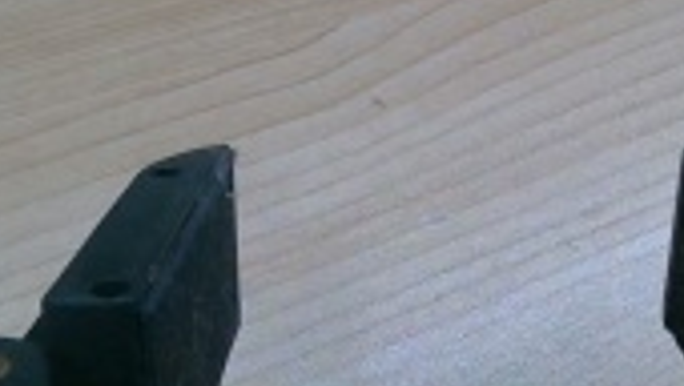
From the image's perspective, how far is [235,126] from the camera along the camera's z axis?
0.18 metres

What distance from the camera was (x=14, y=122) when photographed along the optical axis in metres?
0.18

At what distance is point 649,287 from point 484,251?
0.03 m

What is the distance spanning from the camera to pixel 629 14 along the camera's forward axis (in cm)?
19.2

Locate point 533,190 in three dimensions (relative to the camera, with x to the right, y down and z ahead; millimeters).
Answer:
(36, 0, 164)

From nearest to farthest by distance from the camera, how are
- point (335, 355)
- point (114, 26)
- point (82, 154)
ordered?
point (335, 355) → point (82, 154) → point (114, 26)

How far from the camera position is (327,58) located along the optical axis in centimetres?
18.9

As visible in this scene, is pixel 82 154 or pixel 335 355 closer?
pixel 335 355

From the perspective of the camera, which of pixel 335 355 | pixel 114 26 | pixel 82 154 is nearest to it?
pixel 335 355

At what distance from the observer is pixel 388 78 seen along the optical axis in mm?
184

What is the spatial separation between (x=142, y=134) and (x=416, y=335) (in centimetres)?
7.1

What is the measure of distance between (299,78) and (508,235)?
0.188 feet

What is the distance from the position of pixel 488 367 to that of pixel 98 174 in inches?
3.28

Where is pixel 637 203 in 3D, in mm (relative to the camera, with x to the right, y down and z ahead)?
(55, 2, 161)

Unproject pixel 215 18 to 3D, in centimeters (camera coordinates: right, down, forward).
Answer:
(-2.9, -4.0, 19.8)

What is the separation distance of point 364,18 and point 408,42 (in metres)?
0.01

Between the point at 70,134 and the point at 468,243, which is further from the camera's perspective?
the point at 70,134

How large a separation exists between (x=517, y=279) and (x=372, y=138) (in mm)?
42

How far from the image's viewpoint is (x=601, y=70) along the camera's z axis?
0.599 feet

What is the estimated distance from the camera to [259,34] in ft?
0.64

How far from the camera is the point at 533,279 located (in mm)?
153

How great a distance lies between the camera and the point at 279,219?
0.536 feet
